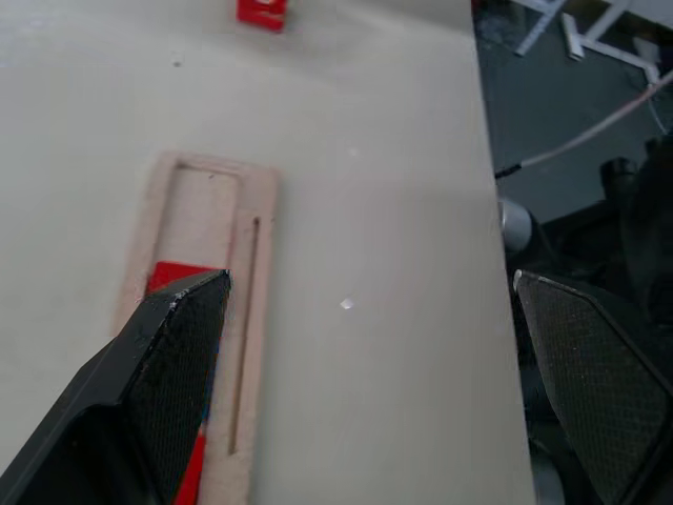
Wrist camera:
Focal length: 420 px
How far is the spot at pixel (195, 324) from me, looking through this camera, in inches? 3.2 inches
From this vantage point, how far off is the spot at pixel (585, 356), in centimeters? 7.5 centimeters
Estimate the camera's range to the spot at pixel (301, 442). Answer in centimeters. 17.2 centimeters
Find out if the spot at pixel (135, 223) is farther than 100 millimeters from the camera Yes
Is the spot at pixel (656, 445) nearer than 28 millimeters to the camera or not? No
